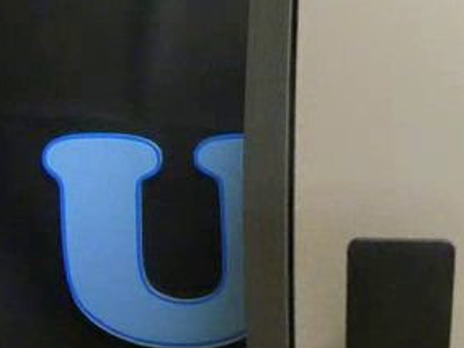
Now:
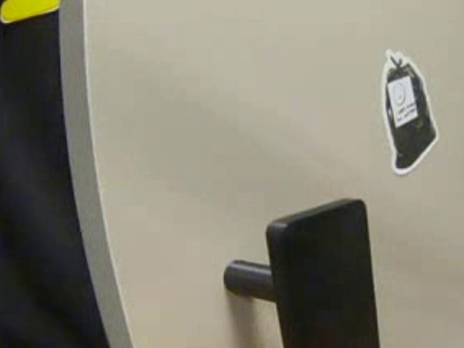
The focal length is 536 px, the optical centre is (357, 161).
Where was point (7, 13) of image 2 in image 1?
out of view
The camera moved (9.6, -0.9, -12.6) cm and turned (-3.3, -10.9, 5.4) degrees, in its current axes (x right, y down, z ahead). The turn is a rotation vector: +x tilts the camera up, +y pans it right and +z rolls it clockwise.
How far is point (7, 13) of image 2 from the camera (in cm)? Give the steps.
In image 1: out of view, so can't triangulate
Depth by eye: about 56.4 cm
